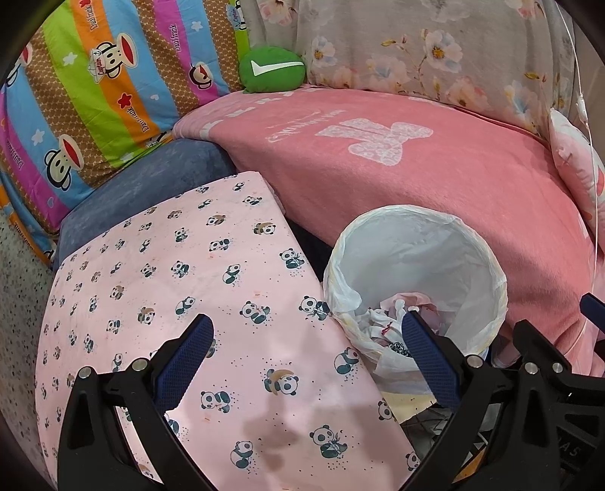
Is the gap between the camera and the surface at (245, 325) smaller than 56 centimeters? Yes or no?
Yes.
